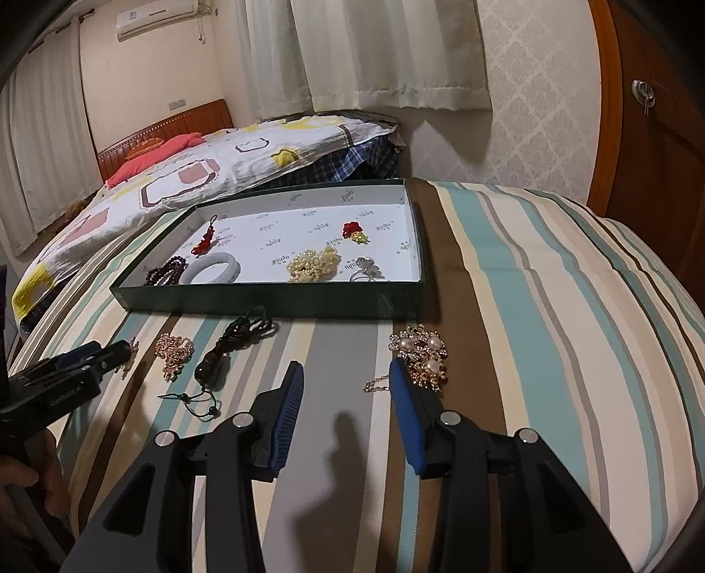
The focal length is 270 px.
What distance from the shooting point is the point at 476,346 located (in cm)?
16.4

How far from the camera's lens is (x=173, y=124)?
177.1cm

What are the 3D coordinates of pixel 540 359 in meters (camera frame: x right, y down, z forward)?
(0.135, 0.040, 0.146)

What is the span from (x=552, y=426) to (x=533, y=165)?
77.9cm

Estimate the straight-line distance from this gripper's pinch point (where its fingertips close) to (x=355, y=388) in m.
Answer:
0.033

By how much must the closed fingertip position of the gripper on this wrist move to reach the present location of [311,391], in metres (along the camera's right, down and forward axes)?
(-0.021, 0.018, 0.030)

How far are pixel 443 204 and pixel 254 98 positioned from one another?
168.2 cm

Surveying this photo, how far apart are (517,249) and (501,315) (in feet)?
0.362

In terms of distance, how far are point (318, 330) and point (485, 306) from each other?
12.9 centimetres

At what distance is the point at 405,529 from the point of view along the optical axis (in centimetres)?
9.2

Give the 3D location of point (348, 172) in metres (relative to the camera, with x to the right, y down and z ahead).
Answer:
(0.015, -0.427, 0.815)

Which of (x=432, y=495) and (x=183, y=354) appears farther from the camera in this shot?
(x=183, y=354)

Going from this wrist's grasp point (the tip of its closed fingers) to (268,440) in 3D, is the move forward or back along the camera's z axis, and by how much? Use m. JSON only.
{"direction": "back", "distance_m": 0.059}

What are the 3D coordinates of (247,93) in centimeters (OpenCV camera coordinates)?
(-65.4, -141.2, 132.9)

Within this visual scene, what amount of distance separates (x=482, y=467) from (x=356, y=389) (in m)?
0.107

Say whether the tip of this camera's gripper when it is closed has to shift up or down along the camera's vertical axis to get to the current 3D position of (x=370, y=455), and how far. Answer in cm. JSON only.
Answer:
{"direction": "down", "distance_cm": 4.4}

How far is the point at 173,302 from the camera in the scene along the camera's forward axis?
217 mm

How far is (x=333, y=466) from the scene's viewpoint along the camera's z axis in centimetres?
12.3

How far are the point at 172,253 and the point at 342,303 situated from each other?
0.292 m

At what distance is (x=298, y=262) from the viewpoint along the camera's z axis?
240 mm

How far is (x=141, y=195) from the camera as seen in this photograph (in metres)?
0.600

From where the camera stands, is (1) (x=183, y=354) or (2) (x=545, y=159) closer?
(1) (x=183, y=354)

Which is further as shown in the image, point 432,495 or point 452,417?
point 432,495

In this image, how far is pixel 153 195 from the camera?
0.599 metres

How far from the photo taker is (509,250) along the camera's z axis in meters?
0.241

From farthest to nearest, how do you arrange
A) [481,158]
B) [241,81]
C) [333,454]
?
[241,81]
[481,158]
[333,454]

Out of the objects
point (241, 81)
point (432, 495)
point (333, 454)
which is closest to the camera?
point (432, 495)
